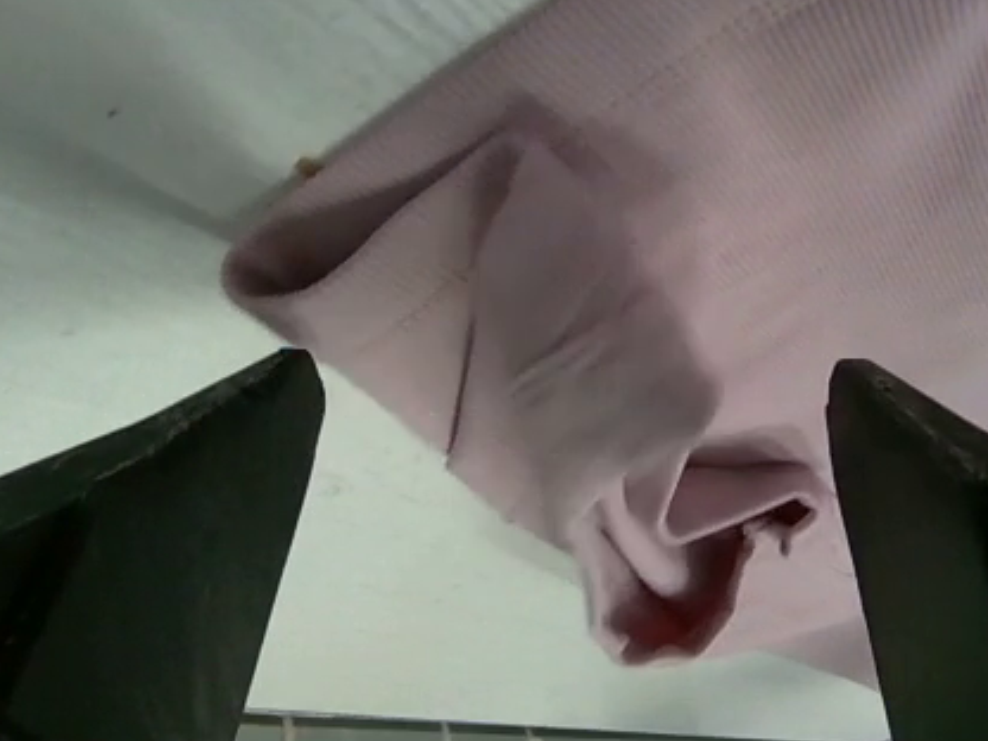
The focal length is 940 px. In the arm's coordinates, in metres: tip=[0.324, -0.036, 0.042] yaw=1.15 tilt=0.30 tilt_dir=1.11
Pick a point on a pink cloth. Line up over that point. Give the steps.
Pink cloth: pixel (960, 103)
Going straight down, the gripper lands at: (542, 300)
Gap right in the image ≈ 0.084 m
Gap up in the image ≈ 0.011 m
Image right, in the arm's axes = (cos(yaw), sin(yaw)) = (cos(1.15), sin(1.15)) = (0.408, 0.913)
Image up, in the arm's axes = (-sin(yaw), cos(yaw)) = (-0.913, 0.408)
Move = gap right × image right + gap up × image up = 0.084 × (0.408, 0.913) + 0.011 × (-0.913, 0.408) = (0.024, 0.081) m
New position = tip + move = (0.324, -0.036) + (0.024, 0.081) = (0.348, 0.045) m
Distance to move = √(0.024² + 0.081²) = 0.084 m
Lined up to begin with (within 0.02 m)? 0.084 ≥ 0.02, so no
